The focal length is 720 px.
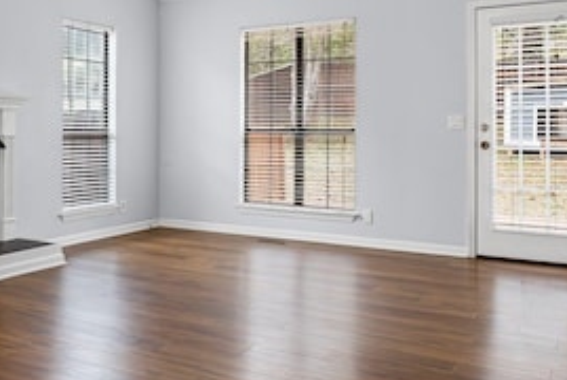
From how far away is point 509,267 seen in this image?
617cm

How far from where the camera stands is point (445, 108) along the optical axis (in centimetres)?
650

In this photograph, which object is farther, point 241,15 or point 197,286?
point 241,15

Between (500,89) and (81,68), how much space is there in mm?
3714

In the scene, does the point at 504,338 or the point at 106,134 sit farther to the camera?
the point at 106,134

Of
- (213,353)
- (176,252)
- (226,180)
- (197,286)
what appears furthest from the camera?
(226,180)

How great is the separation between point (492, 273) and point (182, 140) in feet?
11.2

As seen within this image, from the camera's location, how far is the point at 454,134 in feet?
21.3

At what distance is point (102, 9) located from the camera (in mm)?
6785

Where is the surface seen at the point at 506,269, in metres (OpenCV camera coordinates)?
(1.68, 0.60, 6.08)

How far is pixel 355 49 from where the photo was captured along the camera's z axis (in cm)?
687

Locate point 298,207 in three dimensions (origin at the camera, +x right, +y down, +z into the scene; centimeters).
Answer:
(11, 17, 726)

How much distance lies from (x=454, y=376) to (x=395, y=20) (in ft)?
13.1

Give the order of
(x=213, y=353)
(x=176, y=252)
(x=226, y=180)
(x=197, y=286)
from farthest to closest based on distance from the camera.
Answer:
(x=226, y=180) → (x=176, y=252) → (x=197, y=286) → (x=213, y=353)

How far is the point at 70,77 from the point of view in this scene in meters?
6.53

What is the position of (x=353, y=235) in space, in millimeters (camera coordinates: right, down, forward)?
(609, 410, 7002)

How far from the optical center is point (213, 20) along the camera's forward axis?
7.47 meters

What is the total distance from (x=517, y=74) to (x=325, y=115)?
1.72 m

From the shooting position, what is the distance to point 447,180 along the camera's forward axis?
21.4ft

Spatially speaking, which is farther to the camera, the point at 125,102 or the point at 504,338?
the point at 125,102

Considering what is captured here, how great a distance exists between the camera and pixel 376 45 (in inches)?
266

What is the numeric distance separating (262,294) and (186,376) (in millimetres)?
1689

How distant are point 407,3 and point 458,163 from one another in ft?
4.85
